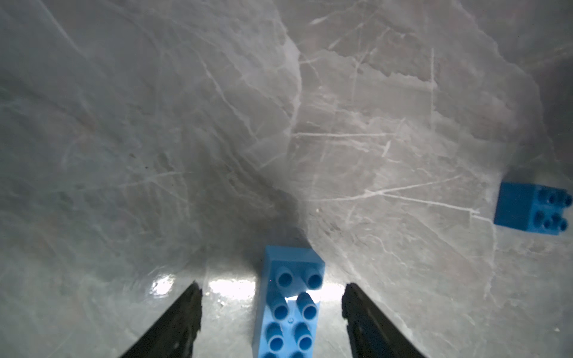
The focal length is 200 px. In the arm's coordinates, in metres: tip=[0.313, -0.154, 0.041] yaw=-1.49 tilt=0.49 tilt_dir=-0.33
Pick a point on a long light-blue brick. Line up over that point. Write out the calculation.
Long light-blue brick: pixel (289, 310)
Spot straight below the gripper: (273, 282)
Error right in the picture ~ 0.008 m
Error up in the picture ~ -0.013 m
Picture right, in the arm's axes = (cos(yaw), sin(yaw)) = (cos(-1.49), sin(-1.49)) = (0.081, -0.997)
Picture up, in the arm's axes = (-sin(yaw), cos(yaw)) = (0.997, 0.081)
Move = error right * picture right + error up * picture up = 0.008 * (0.081, -0.997) + (-0.013) * (0.997, 0.081) = (-0.012, -0.009) m
Target = tip + move = (0.313, -0.154) + (-0.012, -0.009) = (0.301, -0.163) m
Distance to move = sqrt((-0.012)**2 + (-0.009)**2) = 0.015 m
Lined up before moving (within 0.02 m)? 0.015 < 0.02, so yes
